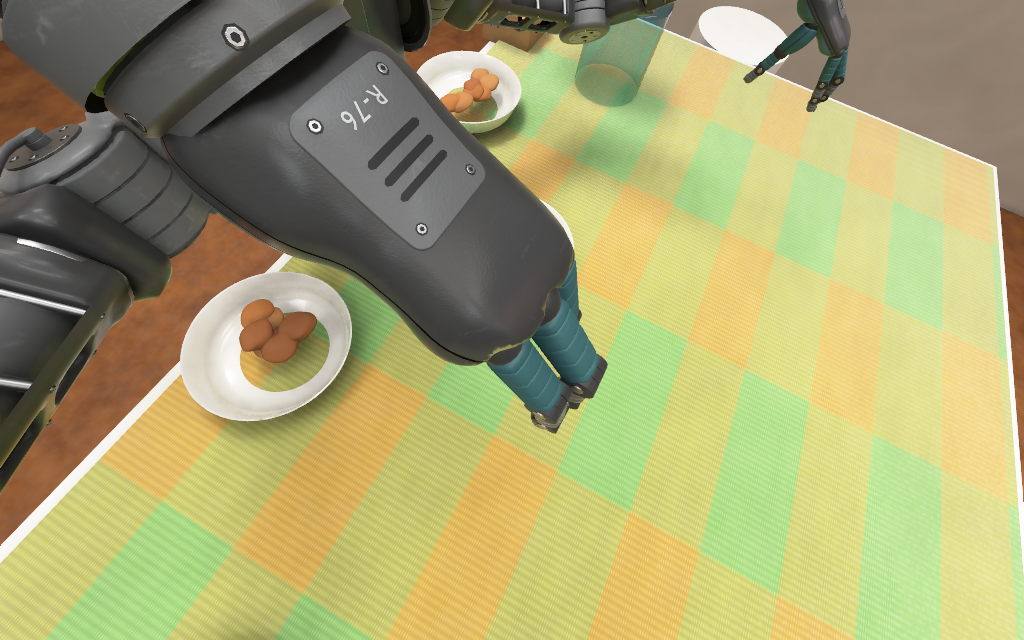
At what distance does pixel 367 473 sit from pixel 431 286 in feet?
1.937

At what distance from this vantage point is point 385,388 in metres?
0.639

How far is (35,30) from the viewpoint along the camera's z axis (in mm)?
58

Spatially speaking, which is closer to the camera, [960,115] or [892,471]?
[892,471]

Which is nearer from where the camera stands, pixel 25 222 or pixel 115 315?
pixel 25 222

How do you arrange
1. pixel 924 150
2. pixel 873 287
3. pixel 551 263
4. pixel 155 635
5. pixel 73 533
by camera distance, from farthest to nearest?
pixel 924 150
pixel 873 287
pixel 73 533
pixel 155 635
pixel 551 263

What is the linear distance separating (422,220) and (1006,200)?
3658 millimetres

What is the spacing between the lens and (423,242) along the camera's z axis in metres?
0.094

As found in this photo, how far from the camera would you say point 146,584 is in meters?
0.504

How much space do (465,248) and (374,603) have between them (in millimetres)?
629

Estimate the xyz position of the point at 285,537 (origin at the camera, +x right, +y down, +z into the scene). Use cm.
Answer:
(-34.0, 32.6, 54.1)

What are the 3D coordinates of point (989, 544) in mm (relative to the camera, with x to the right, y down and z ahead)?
(845, 397, 638)

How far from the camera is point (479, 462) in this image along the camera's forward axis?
607mm

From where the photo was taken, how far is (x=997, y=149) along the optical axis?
198.2 centimetres

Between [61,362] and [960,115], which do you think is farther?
[960,115]

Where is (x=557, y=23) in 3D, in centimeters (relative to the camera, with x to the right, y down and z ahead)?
(8.2, -53.5, 65.1)

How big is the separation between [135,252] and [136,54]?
1.101 ft

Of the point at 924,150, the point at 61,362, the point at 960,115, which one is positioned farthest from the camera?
the point at 960,115

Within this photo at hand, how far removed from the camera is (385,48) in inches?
3.71

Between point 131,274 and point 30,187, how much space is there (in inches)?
3.28

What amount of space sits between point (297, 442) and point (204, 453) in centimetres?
13.8

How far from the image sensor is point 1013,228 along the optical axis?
6.949ft

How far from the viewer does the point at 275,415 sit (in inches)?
21.71
